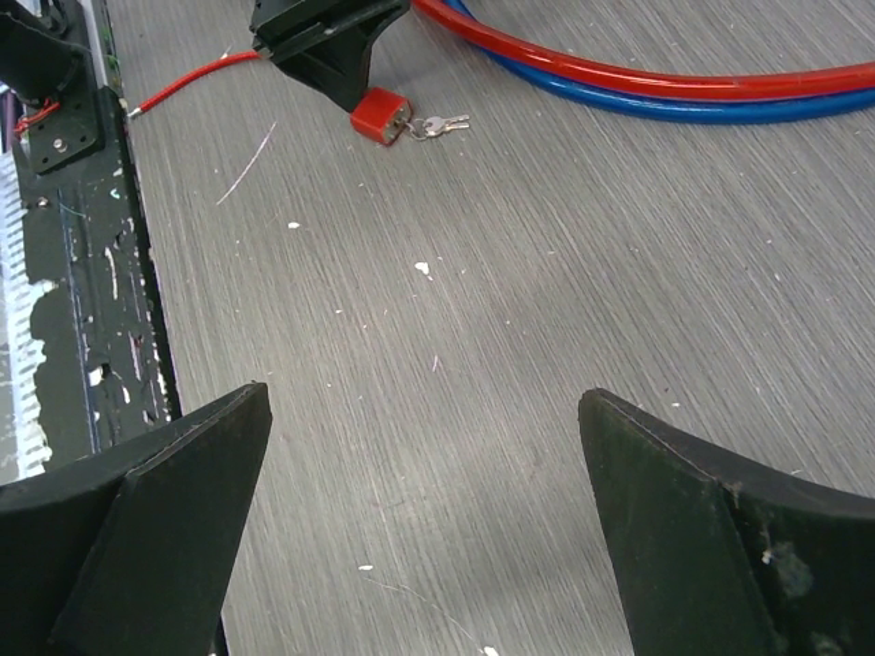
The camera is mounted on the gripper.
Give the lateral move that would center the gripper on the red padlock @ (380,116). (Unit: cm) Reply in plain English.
Seen from the wrist camera, the red padlock @ (380,116) is offset from the fingertips by 3.2 centimetres left.
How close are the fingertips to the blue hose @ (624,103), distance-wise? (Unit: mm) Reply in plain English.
The Euclidean distance from the gripper fingertips to the blue hose @ (624,103) is 278 millimetres.
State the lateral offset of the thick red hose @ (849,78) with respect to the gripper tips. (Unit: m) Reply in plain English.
Centering the tool tip on the thick red hose @ (849,78) calls for a sideways translation of 0.232 metres right.
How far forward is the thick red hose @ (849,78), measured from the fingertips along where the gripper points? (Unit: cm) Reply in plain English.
For the fingertips to be even with the thick red hose @ (849,78), the arm must advance 21.3 centimetres.
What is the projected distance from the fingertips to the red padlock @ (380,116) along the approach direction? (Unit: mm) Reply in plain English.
Only counting the approach direction, the red padlock @ (380,116) is forward of the fingertip plane by 270 millimetres.
